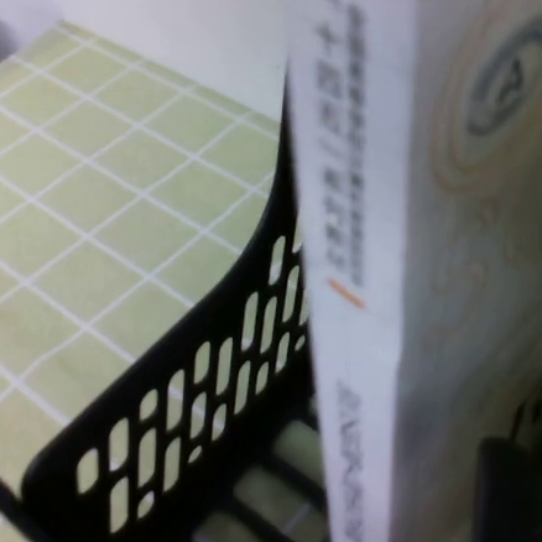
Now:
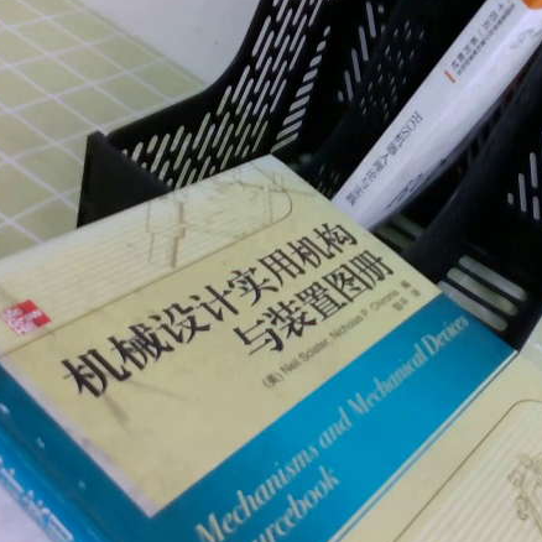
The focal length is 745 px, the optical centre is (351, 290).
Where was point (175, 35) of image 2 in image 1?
[254, 96]
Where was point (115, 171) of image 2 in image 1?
out of view
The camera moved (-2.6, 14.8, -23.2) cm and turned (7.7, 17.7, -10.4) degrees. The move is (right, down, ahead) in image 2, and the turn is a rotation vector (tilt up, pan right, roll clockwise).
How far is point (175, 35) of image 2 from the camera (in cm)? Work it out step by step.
In image 1: (254, 96)
Lens distortion: small
Without the rotation = (254, 96) rotated by (-7.7, -17.7, 10.4) degrees = (41, 152)
Shift in x = 41 - 175 = -134 px
Pixels from centre = 41 - 351 = -310 px
Depth = (focal length × move right - pixels from centre × move ahead) / shift = (745 × (-2.6) - (-310) × (-23.2)) / (-134) = (-1937 - 7192) / (-134) = -9129 / (-134) = 68.1 cm
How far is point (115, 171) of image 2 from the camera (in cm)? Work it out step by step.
In image 1: out of view, so can't triangulate
Estimated depth ≈ 39.4 cm
